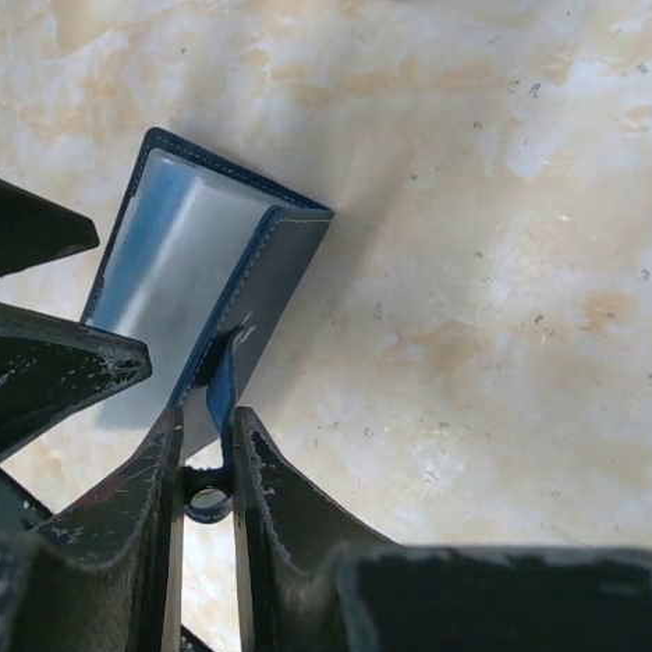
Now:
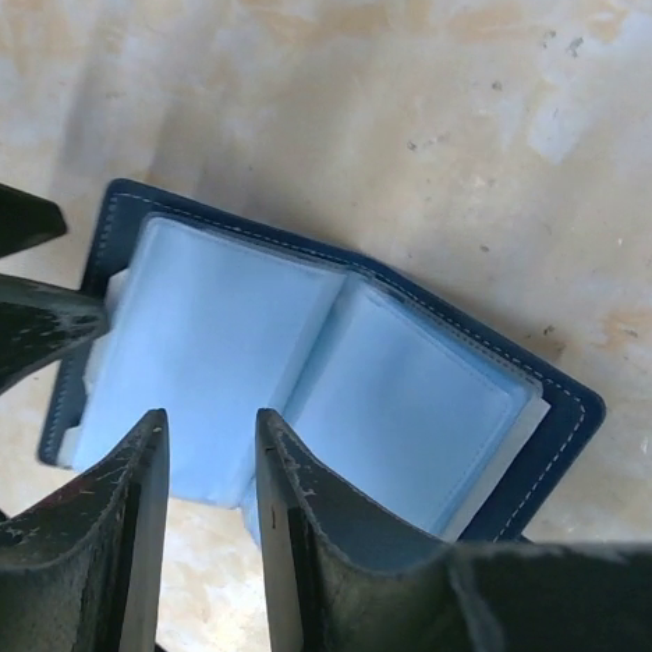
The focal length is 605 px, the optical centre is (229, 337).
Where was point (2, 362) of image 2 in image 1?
moved
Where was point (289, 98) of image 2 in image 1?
[313, 147]
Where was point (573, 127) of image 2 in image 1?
[541, 151]
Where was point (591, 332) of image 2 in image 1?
[575, 317]
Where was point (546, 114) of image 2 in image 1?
[518, 143]
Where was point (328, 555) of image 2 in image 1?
on the gripper
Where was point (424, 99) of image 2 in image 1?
[420, 140]
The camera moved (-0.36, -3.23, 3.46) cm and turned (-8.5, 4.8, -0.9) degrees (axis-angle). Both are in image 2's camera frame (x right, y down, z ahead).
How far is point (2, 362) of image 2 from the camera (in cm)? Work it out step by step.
In image 1: it moved, so can't triangulate
Estimated depth ≈ 16.3 cm
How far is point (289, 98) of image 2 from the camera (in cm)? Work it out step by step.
In image 1: (313, 147)
Lens distortion: small
Without the rotation = (313, 147) rotated by (8.5, -4.8, 0.9) degrees = (269, 46)
Disparity in y = 46 - 98 = -52 px
Pixels from centre = 46 - 337 = -291 px
Depth = (focal length × move down - pixels from centre × move ahead) / disparity = (605 × (-3.23) - (-291) × 3.46) / (-52) = (-1954.15 - (-1006.86)) / (-52) = -947.29 / (-52) = 18.2 cm
